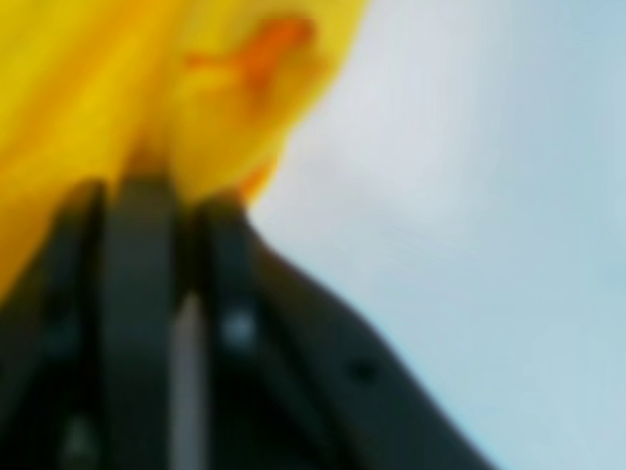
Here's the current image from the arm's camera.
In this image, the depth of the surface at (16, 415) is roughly 3.0 inches.
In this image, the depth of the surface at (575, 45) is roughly 5.5 inches.
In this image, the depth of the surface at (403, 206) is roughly 5.5 inches.
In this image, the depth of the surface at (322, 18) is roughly 4.8 inches.
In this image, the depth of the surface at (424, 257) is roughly 5.4 inches.
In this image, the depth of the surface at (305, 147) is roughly 5.5 inches.
